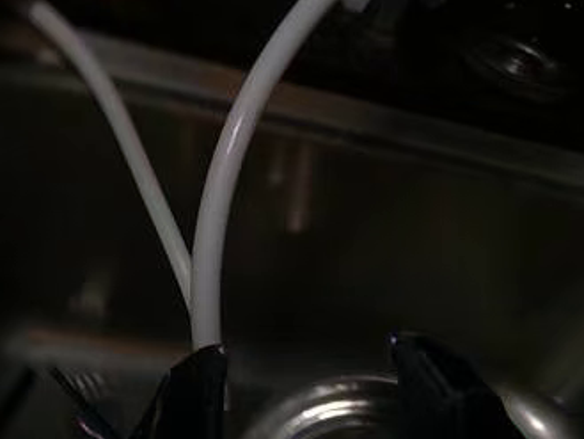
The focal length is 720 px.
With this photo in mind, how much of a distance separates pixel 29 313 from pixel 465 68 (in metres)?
0.29

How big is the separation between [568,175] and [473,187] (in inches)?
2.17

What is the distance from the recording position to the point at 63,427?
37.3cm

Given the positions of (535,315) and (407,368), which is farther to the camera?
(535,315)

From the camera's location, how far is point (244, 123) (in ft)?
0.74

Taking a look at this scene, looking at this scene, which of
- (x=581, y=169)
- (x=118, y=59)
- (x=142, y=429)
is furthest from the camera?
(x=581, y=169)

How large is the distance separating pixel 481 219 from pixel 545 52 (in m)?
0.16

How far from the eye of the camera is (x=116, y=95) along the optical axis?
0.33 meters

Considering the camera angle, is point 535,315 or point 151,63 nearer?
point 151,63

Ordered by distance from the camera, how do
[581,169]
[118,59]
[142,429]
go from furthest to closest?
[581,169] > [118,59] > [142,429]

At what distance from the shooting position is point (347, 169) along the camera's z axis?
35.5cm

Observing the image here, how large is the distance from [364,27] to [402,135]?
7.4 cm

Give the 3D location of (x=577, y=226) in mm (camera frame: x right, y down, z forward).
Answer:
(155, 4, 395)

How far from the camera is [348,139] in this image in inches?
13.69

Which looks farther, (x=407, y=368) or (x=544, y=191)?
(x=544, y=191)

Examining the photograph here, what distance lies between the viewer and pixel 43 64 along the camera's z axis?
323 millimetres

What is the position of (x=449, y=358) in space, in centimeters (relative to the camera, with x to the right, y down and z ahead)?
(2.2, 1.9, 9.9)

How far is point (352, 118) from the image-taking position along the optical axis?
0.35 meters

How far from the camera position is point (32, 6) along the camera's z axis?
0.32 metres

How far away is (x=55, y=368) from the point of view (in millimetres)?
385

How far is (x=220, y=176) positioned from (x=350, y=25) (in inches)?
8.17

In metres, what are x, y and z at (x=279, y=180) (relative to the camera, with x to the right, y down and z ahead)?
(-0.006, -0.020, 0.352)

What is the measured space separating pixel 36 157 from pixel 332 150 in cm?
14.2
